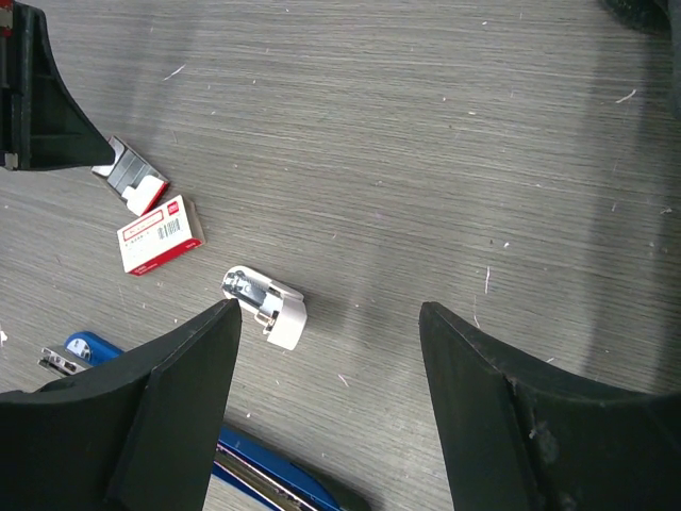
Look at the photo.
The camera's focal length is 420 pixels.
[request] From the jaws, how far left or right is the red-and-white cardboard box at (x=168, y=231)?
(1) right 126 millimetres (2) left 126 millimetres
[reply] (2) left 126 millimetres
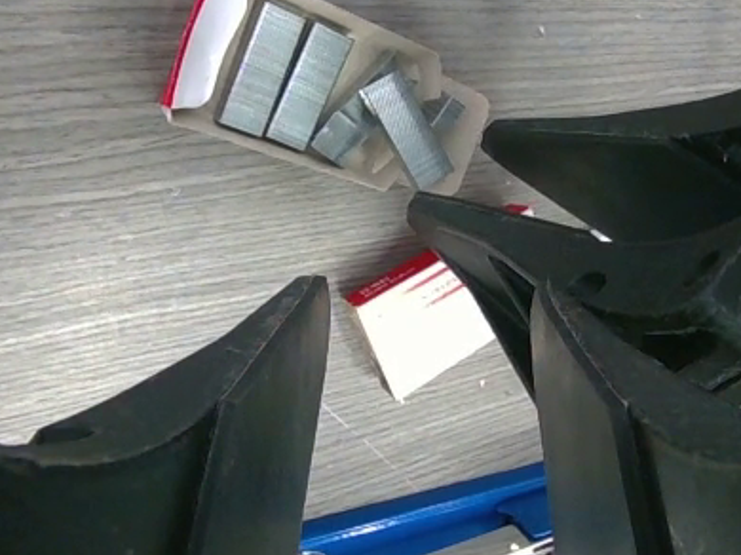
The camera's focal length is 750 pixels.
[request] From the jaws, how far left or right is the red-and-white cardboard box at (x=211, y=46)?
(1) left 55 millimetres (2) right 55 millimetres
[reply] (1) left 55 millimetres
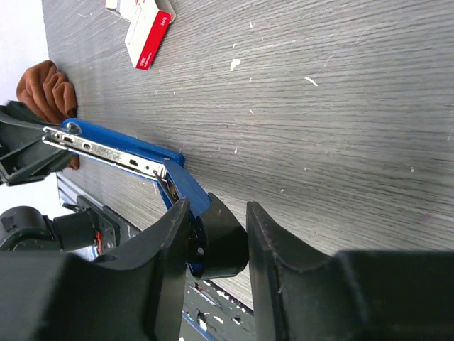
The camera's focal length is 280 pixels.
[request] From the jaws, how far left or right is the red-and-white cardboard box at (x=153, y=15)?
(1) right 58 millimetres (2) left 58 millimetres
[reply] (2) left 58 millimetres
